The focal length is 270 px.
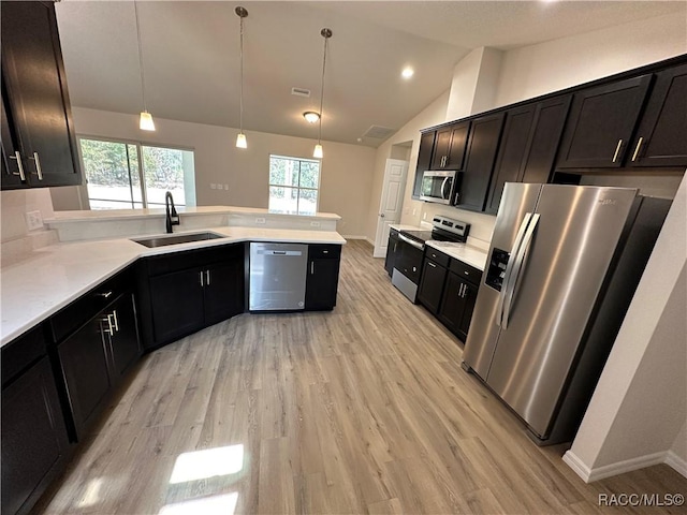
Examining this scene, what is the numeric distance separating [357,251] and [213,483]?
5382 mm

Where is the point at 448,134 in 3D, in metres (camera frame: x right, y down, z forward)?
(1.43, -1.68, 3.68)

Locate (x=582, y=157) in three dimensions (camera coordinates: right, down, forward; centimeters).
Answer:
(184, -78, 209)

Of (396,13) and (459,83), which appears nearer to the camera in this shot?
(396,13)

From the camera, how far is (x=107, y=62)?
400cm

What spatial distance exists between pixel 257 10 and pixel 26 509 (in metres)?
4.33

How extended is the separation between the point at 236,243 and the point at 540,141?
9.97ft

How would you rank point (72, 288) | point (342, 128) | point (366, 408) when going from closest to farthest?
point (72, 288)
point (366, 408)
point (342, 128)

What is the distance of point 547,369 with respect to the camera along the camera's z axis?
1.72 metres

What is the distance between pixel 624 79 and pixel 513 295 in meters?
1.62

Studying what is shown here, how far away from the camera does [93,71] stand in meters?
4.21

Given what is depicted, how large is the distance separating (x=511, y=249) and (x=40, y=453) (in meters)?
2.86

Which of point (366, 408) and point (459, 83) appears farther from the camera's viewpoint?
point (459, 83)

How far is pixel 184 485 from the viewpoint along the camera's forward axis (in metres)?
1.37

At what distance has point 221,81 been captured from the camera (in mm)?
4445

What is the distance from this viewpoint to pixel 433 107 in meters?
4.83

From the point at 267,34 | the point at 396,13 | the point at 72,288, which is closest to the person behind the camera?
the point at 72,288

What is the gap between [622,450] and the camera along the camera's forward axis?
5.25ft

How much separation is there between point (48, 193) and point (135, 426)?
195 centimetres

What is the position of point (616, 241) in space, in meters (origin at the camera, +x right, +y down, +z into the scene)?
(1.44, -0.08, 1.42)

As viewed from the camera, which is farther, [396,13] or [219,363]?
[396,13]

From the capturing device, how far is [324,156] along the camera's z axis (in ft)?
23.3

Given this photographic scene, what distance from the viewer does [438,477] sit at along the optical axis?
1.53m
